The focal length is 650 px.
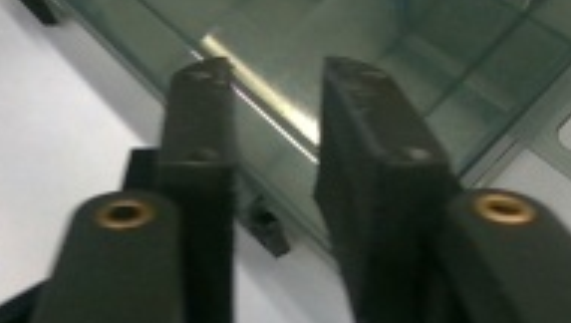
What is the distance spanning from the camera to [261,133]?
0.450 feet

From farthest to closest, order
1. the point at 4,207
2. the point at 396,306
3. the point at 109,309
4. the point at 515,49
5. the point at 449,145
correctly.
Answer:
the point at 4,207 → the point at 449,145 → the point at 515,49 → the point at 396,306 → the point at 109,309

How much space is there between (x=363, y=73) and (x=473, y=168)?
39 mm

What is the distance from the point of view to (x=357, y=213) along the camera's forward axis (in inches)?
3.54

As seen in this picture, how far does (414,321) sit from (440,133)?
9.4cm

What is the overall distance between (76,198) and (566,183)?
0.135m

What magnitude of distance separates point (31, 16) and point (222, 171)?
176 millimetres

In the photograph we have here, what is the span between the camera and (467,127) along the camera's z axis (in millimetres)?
176

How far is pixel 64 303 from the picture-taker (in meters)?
0.061

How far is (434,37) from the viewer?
181 mm

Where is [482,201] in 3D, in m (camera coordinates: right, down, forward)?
(0.023, 0.005, 0.081)

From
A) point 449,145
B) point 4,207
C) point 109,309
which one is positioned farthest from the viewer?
point 4,207

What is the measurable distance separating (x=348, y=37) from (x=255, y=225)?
0.054 m

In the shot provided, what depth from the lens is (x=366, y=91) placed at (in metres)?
0.100

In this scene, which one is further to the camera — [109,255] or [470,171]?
[470,171]

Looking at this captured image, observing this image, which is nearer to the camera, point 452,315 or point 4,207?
point 452,315

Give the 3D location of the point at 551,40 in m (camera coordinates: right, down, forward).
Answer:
(0.056, -0.026, 0.141)

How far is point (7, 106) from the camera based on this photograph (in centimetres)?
21.1

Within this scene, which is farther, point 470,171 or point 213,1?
point 213,1

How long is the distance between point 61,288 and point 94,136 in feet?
0.469

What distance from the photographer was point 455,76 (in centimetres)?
18.1

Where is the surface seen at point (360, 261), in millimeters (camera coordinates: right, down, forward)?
(10, 13, 89)

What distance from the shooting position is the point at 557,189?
6.63 inches
